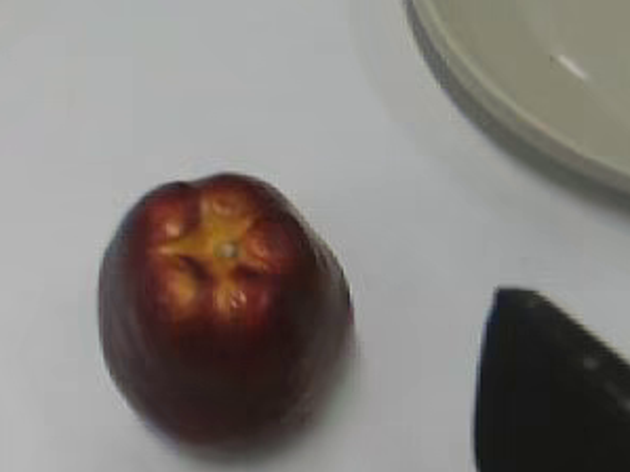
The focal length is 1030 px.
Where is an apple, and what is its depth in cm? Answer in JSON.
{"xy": [222, 304], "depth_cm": 24.7}
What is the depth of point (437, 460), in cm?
29.8
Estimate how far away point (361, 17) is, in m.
0.363
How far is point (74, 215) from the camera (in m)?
0.330
